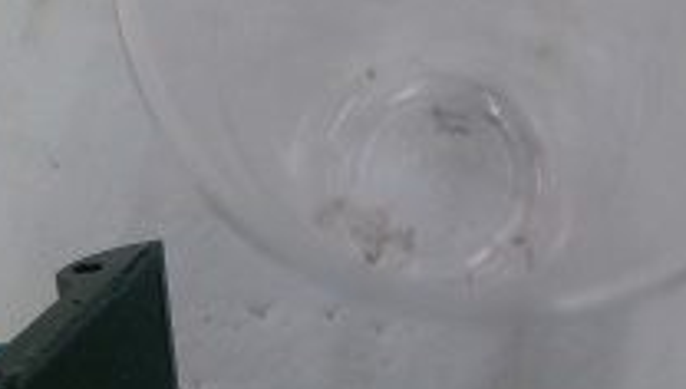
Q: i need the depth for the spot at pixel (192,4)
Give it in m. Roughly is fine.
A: The spot at pixel (192,4) sits about 0.17 m away.
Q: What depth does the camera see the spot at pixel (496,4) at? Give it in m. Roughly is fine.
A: I'd estimate 0.17 m.
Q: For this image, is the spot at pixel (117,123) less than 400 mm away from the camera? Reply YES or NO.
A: YES
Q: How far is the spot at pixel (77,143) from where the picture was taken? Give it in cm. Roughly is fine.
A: About 17 cm from the camera.
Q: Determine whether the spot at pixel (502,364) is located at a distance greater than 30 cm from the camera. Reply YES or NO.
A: NO
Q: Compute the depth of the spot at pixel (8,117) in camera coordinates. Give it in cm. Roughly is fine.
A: 17 cm.
